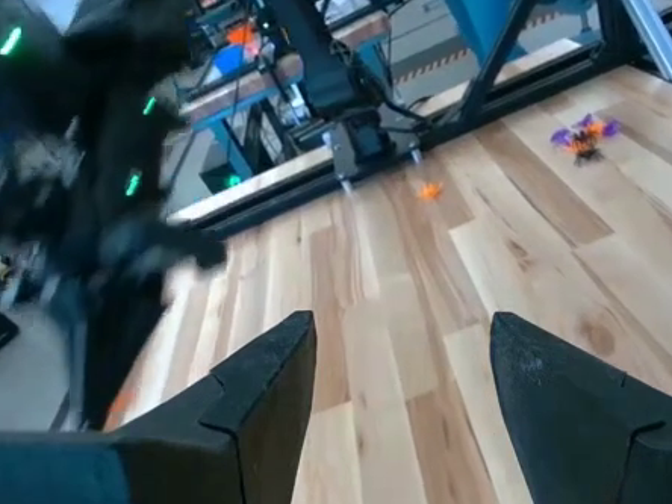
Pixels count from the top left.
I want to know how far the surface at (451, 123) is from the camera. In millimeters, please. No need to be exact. Around 674 millimetres
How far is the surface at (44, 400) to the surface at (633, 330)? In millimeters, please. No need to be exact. Around 2645 millimetres
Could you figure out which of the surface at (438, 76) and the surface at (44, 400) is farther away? The surface at (438, 76)
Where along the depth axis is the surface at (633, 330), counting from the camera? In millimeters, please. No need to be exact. Around 340 millimetres
